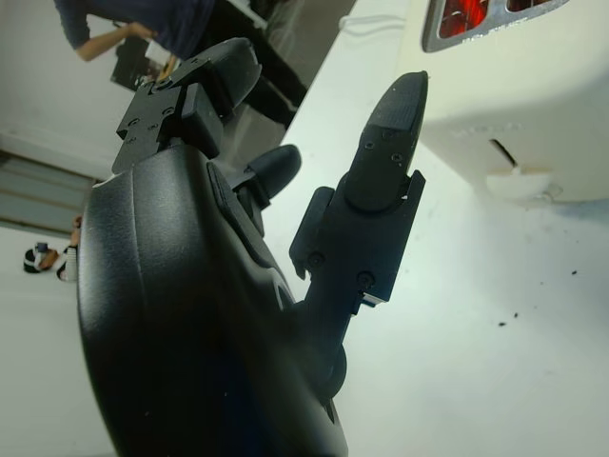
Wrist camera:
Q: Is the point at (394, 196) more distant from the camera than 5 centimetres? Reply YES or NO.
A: YES
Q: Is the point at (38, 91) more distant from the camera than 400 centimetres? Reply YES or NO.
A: NO
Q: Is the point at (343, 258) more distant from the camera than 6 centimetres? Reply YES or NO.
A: YES
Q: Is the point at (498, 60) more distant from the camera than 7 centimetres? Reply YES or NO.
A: YES
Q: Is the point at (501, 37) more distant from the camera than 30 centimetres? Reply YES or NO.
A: NO
